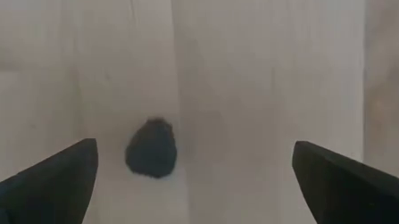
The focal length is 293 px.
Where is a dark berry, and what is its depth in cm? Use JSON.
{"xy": [152, 150], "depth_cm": 14.3}
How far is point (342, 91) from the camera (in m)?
0.144
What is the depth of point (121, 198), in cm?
14.5
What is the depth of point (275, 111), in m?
0.144
